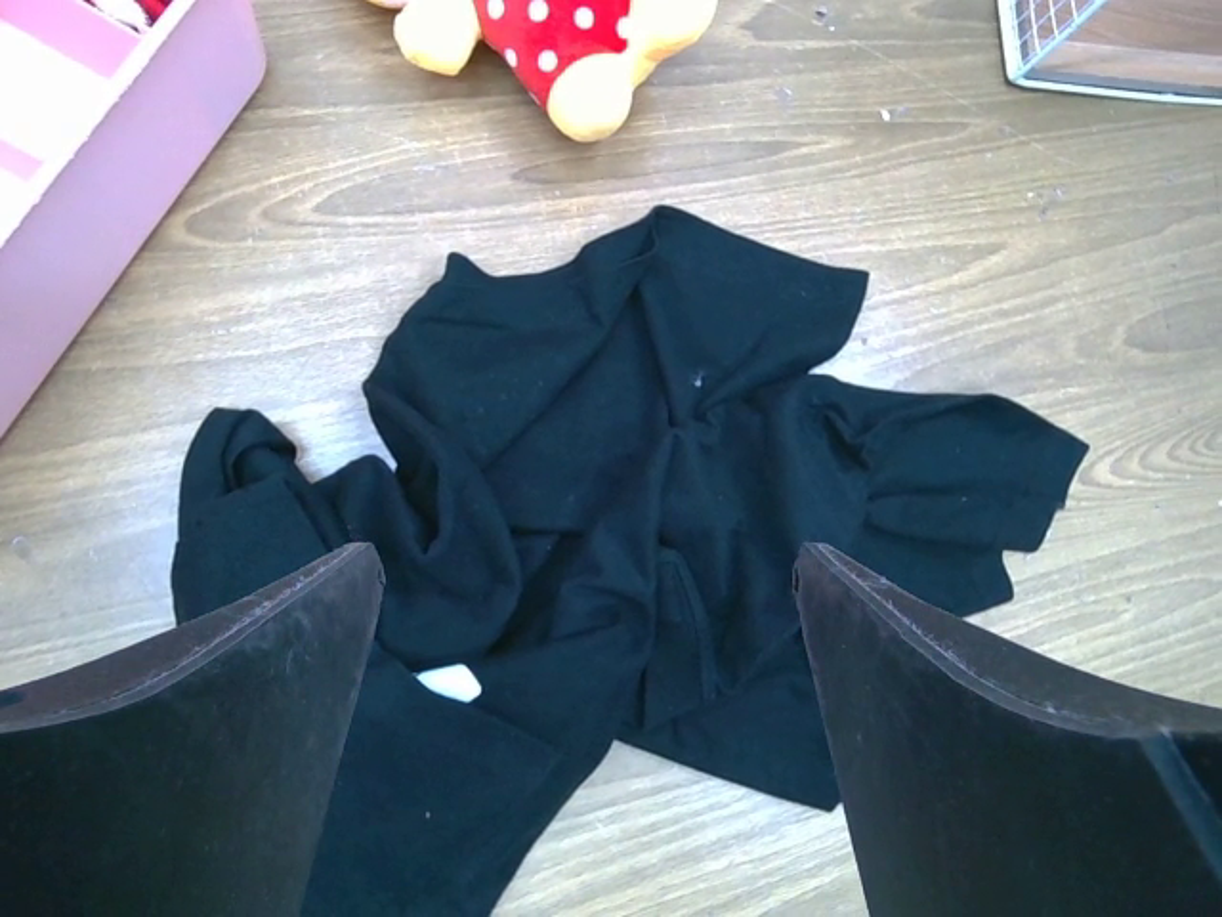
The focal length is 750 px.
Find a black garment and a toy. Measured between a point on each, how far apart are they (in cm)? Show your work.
Black garment: pixel (621, 449), depth ≈ 34.7 cm
Toy: pixel (579, 56), depth ≈ 32.8 cm
Offset in the image plane ≈ 17.5 cm
Depth offset = 34.7 - 32.8 = 1.9 cm
Straight-line distance = sqrt(offset in the image plane^2 + depth offset^2) = sqrt(17.5^2 + 1.9^2) = 17.6 cm
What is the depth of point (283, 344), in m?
0.340
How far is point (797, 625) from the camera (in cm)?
32.0
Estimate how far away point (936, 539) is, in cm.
36.5
